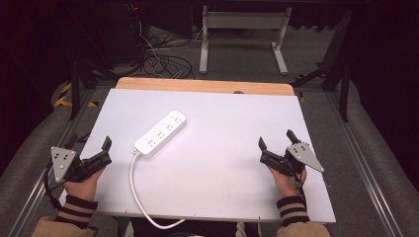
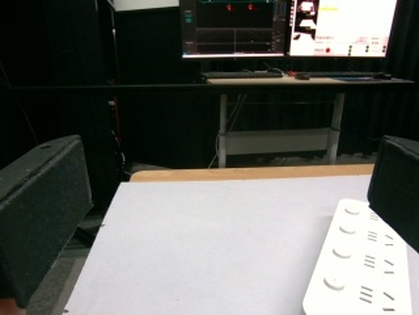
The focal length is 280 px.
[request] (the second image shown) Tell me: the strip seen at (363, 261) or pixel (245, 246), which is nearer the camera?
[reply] The strip seen at (363, 261) is nearer the lens.
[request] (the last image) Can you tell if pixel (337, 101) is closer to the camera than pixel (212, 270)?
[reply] no
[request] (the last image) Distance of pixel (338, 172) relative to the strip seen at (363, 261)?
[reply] About 0.333 m.
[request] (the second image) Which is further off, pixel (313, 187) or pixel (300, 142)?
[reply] That would be pixel (300, 142).
